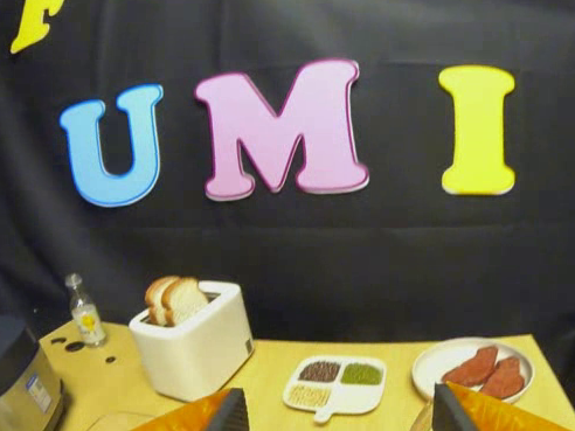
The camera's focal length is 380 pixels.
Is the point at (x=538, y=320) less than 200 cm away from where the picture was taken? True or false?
true

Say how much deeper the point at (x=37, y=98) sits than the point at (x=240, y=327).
~15.8 cm

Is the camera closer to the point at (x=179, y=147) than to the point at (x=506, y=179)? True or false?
false

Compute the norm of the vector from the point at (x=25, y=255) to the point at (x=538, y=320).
~140.4 cm

